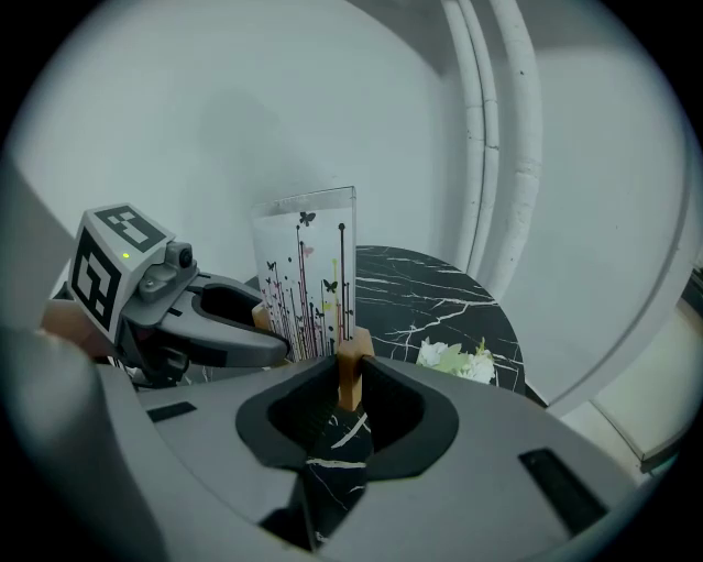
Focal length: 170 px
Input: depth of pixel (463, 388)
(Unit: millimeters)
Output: 61
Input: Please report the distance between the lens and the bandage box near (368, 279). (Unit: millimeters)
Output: No bandage box in this image.
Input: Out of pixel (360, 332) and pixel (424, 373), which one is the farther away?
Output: pixel (360, 332)
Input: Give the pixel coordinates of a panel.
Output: (306, 275)
